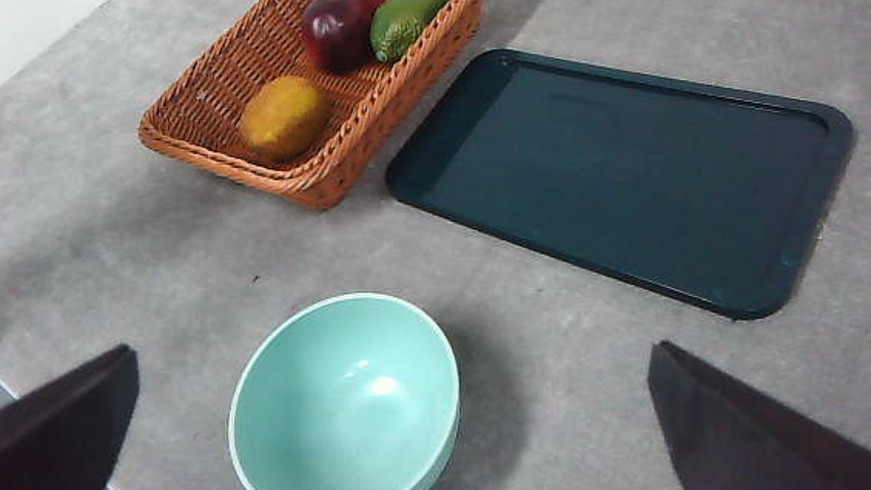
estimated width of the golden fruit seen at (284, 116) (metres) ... 0.070
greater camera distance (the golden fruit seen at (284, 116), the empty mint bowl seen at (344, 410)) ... golden fruit
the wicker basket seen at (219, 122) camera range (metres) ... 0.579
